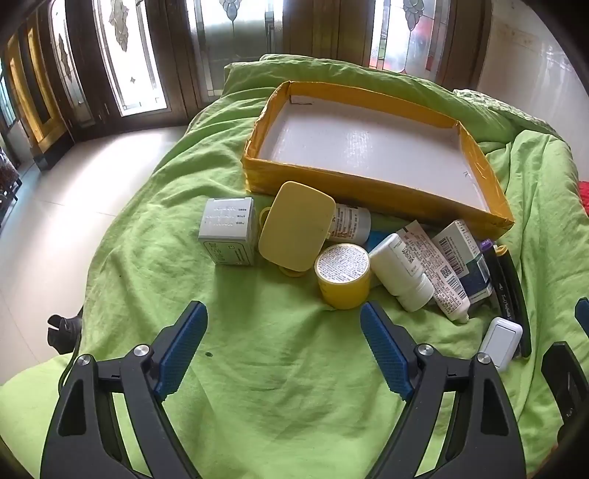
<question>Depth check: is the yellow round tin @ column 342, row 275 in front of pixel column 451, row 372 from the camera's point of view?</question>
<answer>No.</answer>
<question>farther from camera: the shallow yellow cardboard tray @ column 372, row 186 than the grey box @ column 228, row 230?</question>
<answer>Yes.</answer>
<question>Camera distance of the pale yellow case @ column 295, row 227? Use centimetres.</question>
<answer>It's 16.4 cm away.</answer>
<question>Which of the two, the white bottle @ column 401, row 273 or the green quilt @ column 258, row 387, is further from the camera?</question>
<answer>I'd go with the white bottle.</answer>
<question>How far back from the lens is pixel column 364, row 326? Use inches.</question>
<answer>4.1 in, roughly.</answer>
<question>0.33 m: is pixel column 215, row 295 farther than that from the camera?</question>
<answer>No.</answer>
